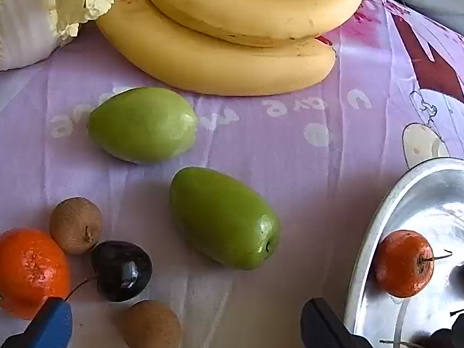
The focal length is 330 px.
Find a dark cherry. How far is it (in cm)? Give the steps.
Position in the image: (122, 270)
Endpoints: (114, 241), (131, 299)
Apparent span = √((131 - 114)² + (299 - 241)²) = 60 px
Real span ≈ 2.7 cm
Depth = focal length · real span / apparent span = 330 · 2.7 / 60 = 14.9 cm
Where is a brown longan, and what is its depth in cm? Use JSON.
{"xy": [152, 329], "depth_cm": 13.2}
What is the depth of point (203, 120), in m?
0.187
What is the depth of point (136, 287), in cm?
14.3
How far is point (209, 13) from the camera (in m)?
0.149
